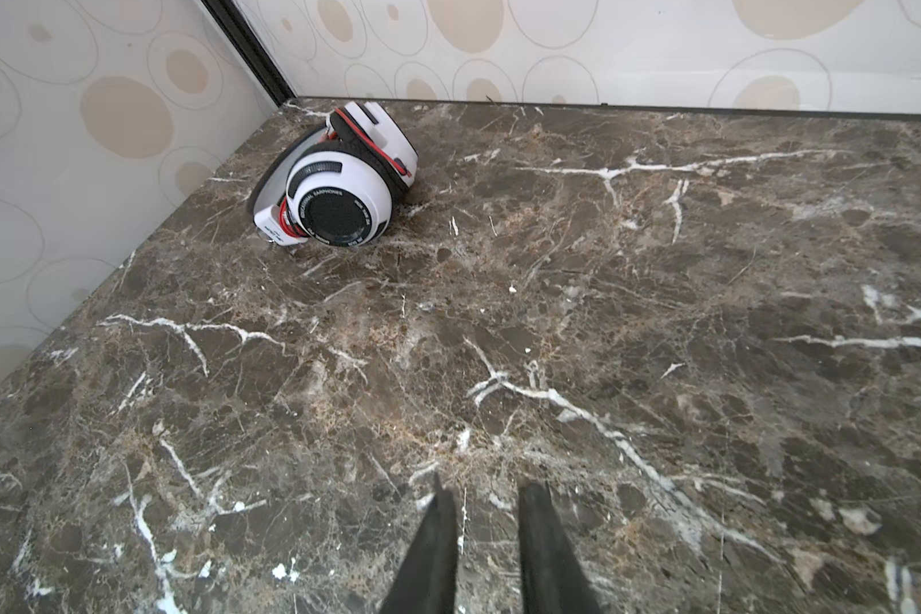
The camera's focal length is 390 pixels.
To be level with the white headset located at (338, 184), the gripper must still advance 0.286 m.
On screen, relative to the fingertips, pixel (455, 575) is lower.
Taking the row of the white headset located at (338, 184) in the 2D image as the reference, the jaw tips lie below it.
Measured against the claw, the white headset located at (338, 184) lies left.
